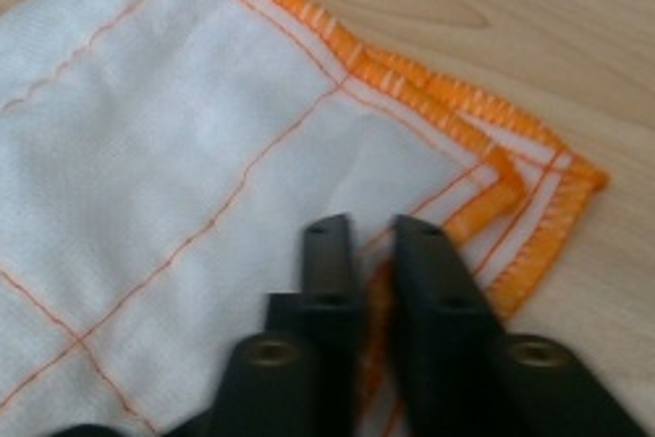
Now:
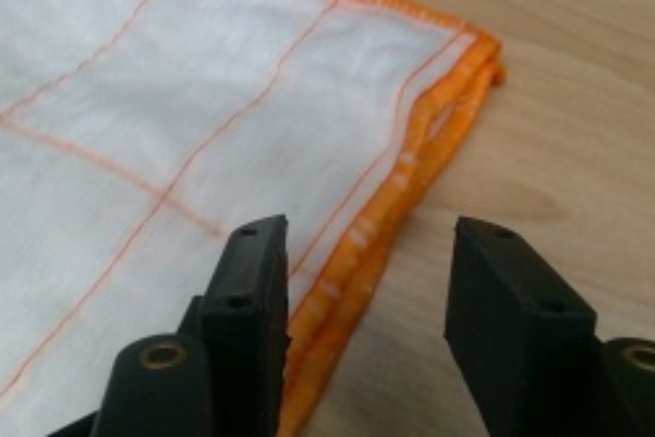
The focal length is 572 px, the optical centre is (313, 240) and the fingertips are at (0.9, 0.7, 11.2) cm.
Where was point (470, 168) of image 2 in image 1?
[563, 300]
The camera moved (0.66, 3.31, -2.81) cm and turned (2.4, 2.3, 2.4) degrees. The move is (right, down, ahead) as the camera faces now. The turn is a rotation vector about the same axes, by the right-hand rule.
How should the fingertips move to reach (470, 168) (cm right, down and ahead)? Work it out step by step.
Same point in image 1: (563, 300)
Lens distortion: small
Corrected for the turn = (563, 300) rotated by (-2.4, -2.3, -2.4) degrees = (540, 313)
Disparity in y = 313 − 168 = 145 px
Pixels from centre = 313 − 240 = 73 px
Depth = (focal length × move down − pixels from centre × move ahead) ÷ disparity = (572 × 3.31 − 73 × (-2.81)) ÷ 145 = (1893.32 − (-205.13)) ÷ 145 = 2098.45 ÷ 145 = 14.5 cm
Right of the camera = (x − centre x) × depth ÷ focal length = (470 − 313) × 14.5 ÷ 572 = 4.0 cm
Down from the camera = (y − centre y) × depth ÷ focal length = (168 − 240) × 14.5 ÷ 572 = -1.8 cm
Offset = (right, down, depth) − fingertips = (4.0, -1.8, 14.5) − (0.9, 0.7, 11.2) = (3.1, -2.5, 3.3) cm
Is that point where the fingertips would close? no
